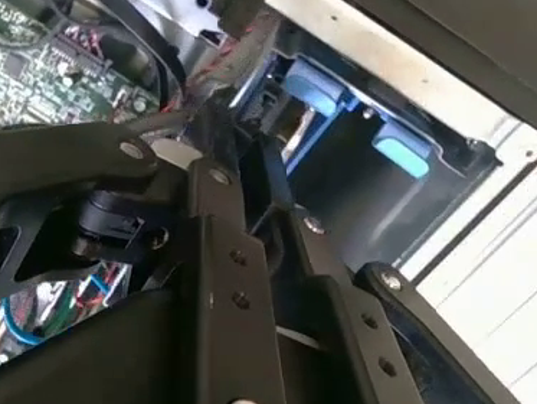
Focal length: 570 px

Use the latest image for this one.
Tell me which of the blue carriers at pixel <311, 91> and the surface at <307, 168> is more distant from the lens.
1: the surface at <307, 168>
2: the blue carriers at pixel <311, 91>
1
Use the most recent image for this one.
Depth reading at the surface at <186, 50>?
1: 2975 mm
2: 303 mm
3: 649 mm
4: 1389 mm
2
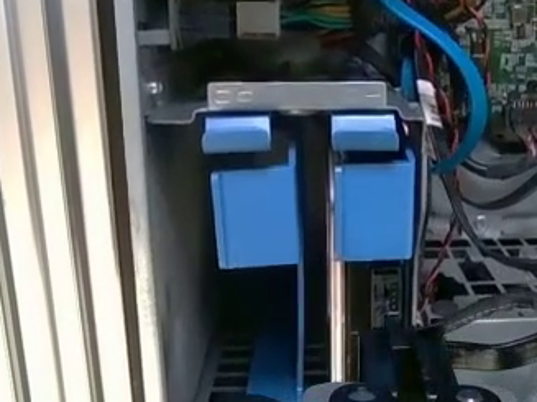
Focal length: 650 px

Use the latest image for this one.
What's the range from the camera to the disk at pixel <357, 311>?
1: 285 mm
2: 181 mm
2
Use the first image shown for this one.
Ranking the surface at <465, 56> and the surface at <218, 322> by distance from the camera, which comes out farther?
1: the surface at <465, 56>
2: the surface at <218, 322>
1
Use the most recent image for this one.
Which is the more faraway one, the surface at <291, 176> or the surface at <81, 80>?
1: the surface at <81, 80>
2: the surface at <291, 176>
1
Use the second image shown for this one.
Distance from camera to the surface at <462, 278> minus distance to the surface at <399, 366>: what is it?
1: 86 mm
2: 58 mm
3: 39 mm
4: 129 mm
4
